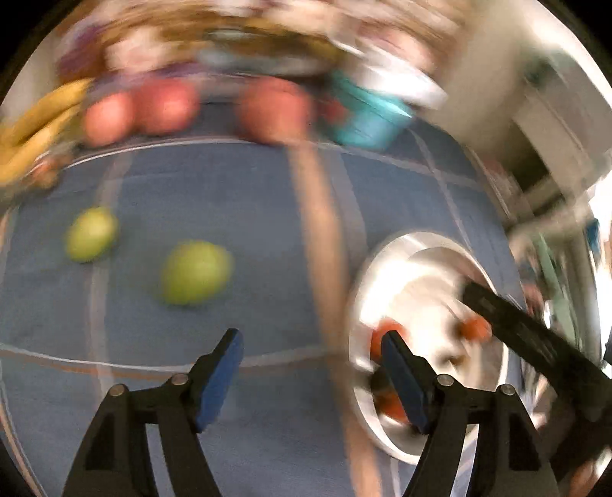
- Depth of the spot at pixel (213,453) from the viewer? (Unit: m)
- About 0.126 m.
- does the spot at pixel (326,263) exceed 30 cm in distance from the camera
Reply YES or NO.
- NO
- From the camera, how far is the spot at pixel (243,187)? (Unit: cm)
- 20.1 cm from the camera.
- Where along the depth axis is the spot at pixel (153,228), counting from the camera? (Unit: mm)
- It's roughly 166 mm from the lens.
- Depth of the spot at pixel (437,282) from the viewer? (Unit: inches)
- Close to 9.4 in.
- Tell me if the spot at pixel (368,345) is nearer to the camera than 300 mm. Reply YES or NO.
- YES
